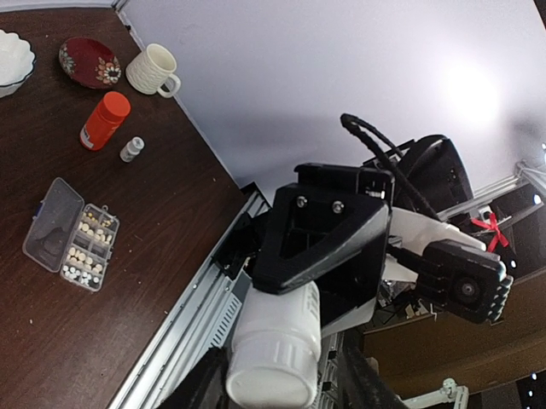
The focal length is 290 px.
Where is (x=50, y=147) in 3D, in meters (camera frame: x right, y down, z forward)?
(-0.378, -0.107, 0.360)

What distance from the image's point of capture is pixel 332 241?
12.6cm

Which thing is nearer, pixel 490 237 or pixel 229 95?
pixel 490 237

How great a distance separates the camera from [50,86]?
37.9 centimetres

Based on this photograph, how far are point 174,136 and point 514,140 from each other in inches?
34.13

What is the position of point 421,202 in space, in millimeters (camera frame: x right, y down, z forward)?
(108, -8, 205)

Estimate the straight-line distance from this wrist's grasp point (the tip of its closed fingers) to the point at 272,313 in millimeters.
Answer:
19

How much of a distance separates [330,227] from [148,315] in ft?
1.29

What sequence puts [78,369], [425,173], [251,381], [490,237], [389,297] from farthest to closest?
[389,297], [490,237], [78,369], [425,173], [251,381]

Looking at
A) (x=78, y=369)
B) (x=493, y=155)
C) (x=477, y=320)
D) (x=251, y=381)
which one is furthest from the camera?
(x=493, y=155)

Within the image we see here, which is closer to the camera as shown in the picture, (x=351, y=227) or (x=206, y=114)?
(x=351, y=227)

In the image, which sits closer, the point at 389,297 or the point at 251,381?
the point at 251,381

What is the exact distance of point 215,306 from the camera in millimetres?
541

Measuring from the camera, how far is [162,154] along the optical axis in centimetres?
58.0

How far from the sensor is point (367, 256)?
0.16 meters

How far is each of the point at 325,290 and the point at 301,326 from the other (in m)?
0.08

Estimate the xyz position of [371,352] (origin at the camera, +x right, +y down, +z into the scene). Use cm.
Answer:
(98.1, 150.9, 275.9)

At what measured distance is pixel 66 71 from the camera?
1.311ft

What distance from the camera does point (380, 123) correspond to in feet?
2.16

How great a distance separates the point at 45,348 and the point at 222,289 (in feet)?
1.21

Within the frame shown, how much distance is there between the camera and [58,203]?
0.34m

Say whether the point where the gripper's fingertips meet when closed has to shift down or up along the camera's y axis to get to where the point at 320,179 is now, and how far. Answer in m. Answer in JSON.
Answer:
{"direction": "up", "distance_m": 0.074}

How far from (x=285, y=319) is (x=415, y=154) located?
0.612ft

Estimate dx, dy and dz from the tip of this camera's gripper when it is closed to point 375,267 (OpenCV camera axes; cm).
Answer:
(5.4, -2.1, 6.5)

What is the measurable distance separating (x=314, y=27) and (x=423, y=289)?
0.65 metres

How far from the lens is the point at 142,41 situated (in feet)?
2.21

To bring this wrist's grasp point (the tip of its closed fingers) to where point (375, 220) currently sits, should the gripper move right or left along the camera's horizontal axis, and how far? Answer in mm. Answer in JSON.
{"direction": "right", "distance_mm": 47}
